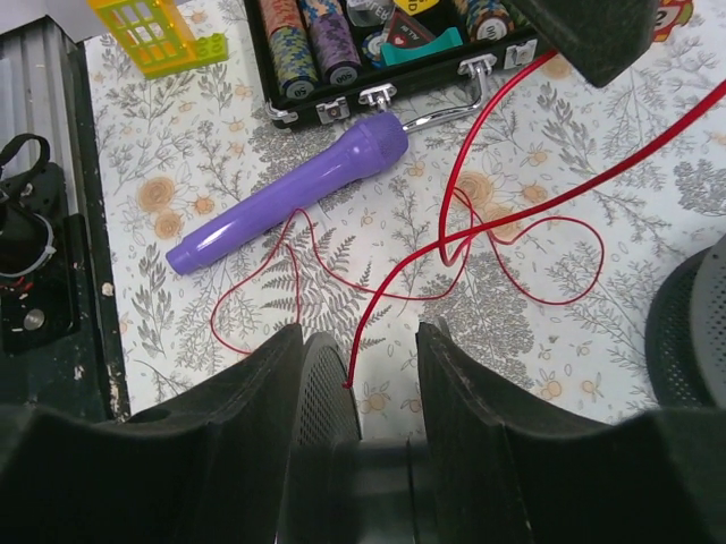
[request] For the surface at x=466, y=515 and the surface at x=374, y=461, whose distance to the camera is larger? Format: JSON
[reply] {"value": "surface at x=374, y=461"}
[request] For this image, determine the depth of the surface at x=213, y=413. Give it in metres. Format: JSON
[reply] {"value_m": 0.076}
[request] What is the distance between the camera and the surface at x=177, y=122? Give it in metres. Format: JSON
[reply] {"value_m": 0.470}
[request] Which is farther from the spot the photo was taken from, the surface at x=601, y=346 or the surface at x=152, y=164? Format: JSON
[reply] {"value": "surface at x=152, y=164"}
